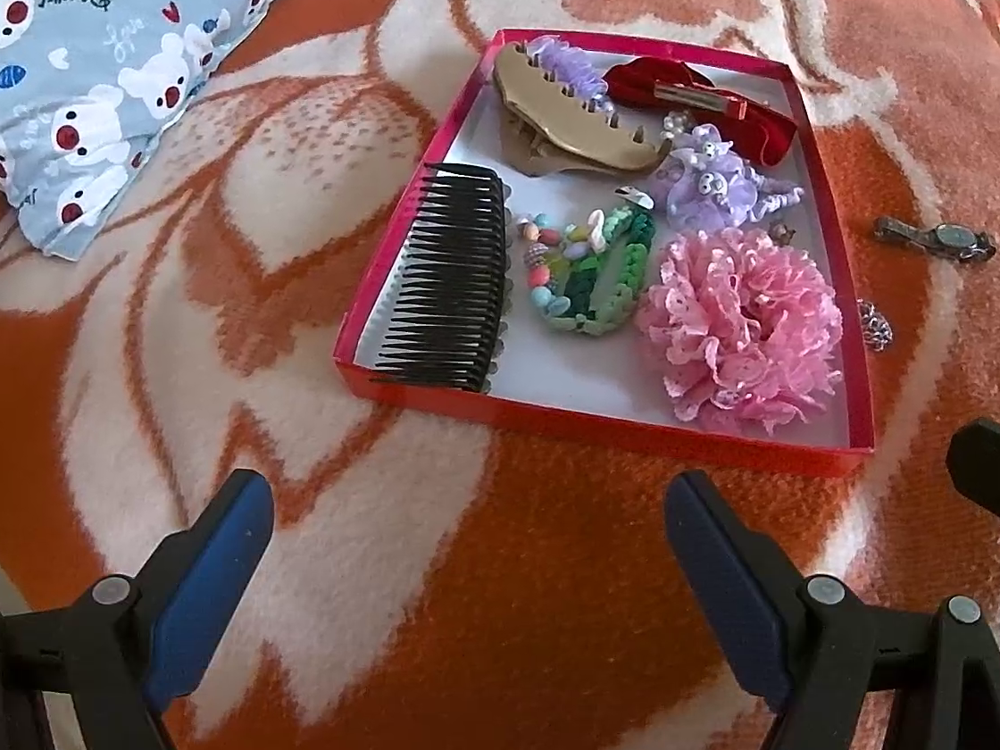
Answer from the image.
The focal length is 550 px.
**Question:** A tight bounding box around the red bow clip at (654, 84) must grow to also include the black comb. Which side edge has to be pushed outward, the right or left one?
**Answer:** left

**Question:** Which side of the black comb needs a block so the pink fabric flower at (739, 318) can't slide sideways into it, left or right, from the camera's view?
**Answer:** right

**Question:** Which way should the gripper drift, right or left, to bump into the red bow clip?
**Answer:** right

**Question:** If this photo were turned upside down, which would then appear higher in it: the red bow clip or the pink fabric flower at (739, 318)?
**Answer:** the pink fabric flower

